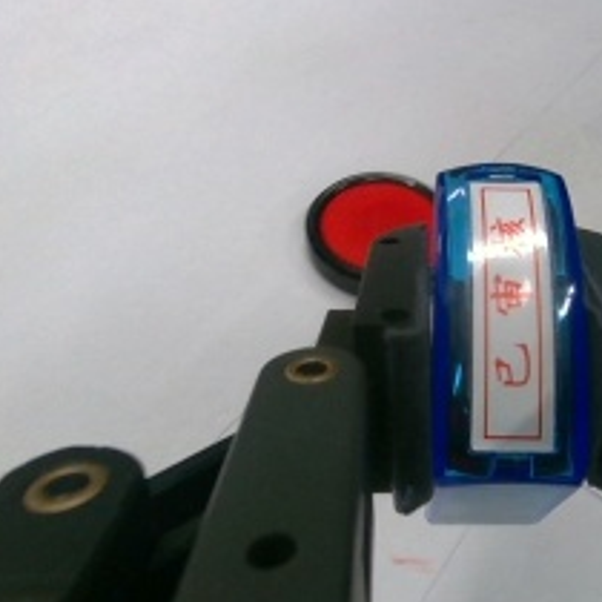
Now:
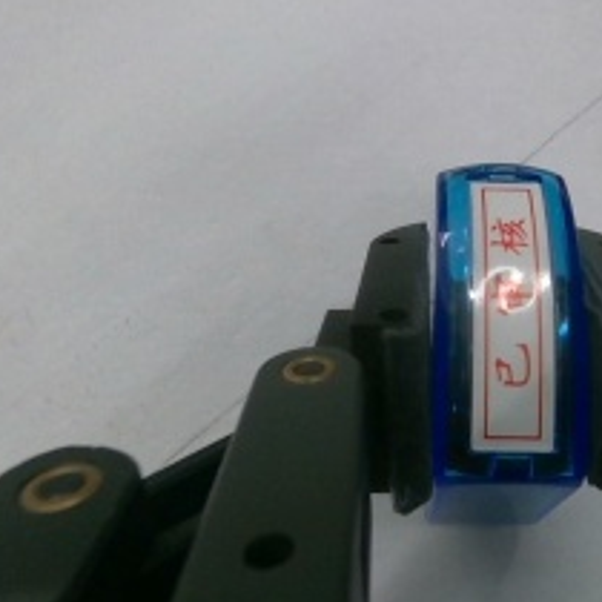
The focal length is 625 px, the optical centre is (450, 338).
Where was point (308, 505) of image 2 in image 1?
on the gripper
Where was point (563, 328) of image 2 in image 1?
moved
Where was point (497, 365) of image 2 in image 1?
moved
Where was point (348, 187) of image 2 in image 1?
hidden
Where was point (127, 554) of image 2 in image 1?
on the gripper
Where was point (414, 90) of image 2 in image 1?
[144, 389]
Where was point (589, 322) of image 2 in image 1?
on the gripper
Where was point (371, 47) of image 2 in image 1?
[112, 361]
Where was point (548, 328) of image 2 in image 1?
moved
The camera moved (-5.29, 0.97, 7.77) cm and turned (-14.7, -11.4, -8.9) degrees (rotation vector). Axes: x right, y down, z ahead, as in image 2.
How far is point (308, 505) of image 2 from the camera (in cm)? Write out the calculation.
Same point in image 1: it moves with the camera, so can't triangulate
Depth by eye ≈ 5.8 cm
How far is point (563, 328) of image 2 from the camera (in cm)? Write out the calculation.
Same point in image 1: it moved, so can't triangulate
Depth by eye ≈ 9.5 cm
